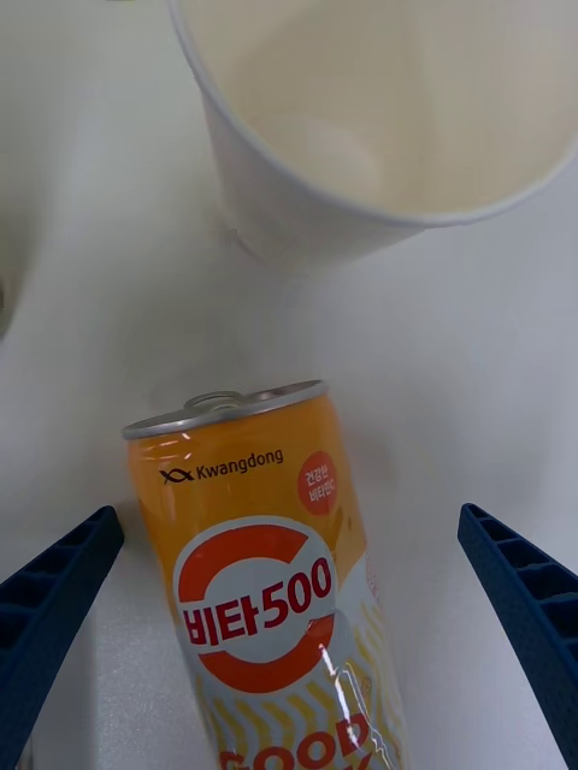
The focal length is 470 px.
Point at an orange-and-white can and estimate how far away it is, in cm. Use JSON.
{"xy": [258, 535], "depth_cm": 9.5}
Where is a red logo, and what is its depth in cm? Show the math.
Position in the image: (234, 599)
Endpoints: (254, 523), (254, 692)
Size in the image = 692 - 523 = 169 px
Real size ≈ 3.5 cm
Depth = focal length * real size / size in the image = 470 * 3.5 / 169 = 9.7 cm
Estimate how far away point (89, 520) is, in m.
0.131
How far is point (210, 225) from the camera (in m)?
0.145
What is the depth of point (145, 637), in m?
0.142
